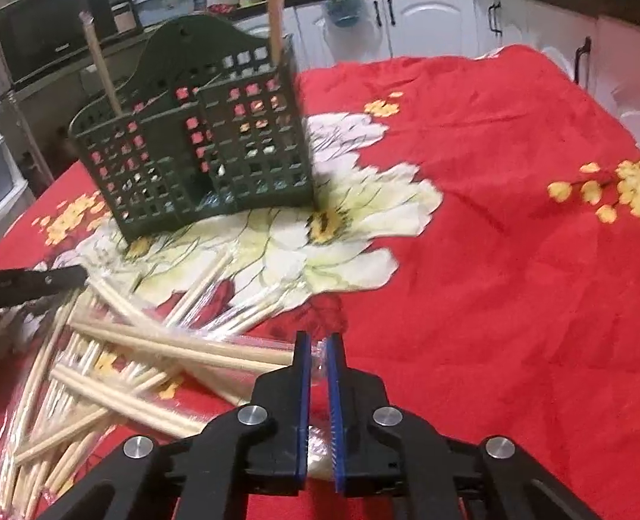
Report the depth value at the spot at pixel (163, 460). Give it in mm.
66 millimeters
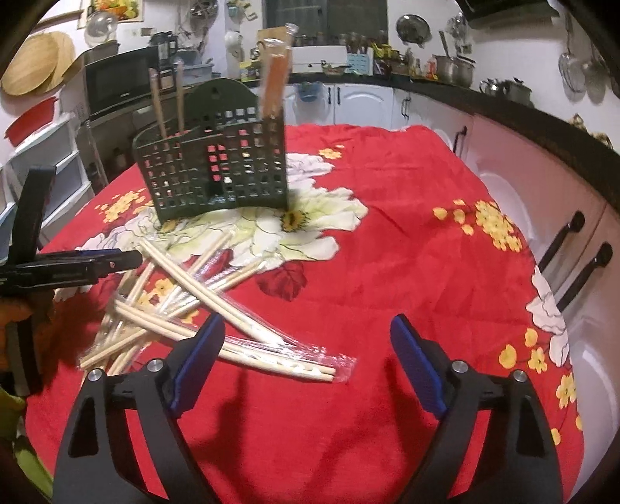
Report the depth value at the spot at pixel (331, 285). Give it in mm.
185 millimeters
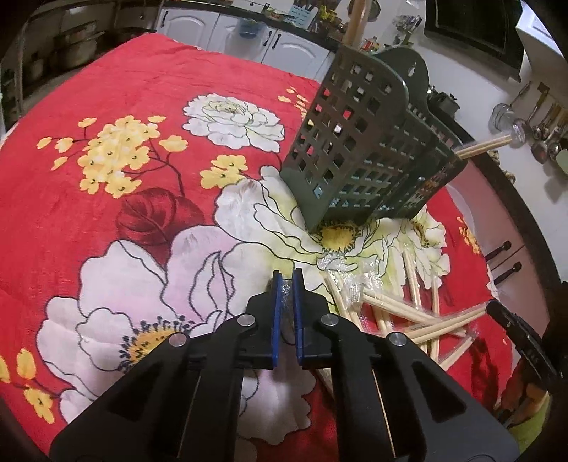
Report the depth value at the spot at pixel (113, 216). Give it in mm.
98 millimeters
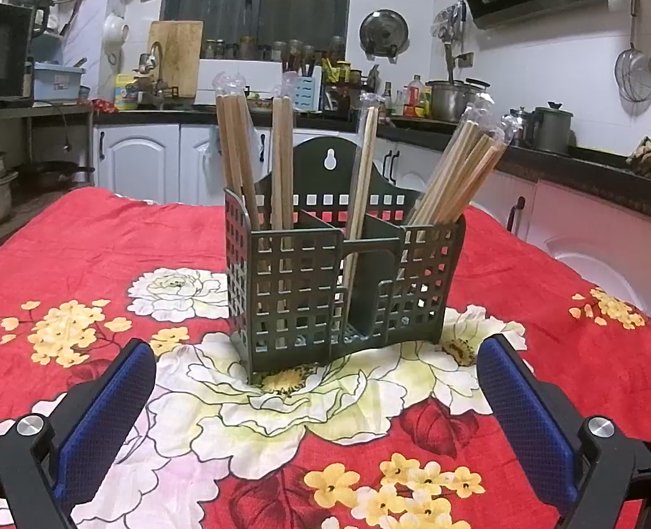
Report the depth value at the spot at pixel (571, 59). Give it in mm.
1064 millimeters
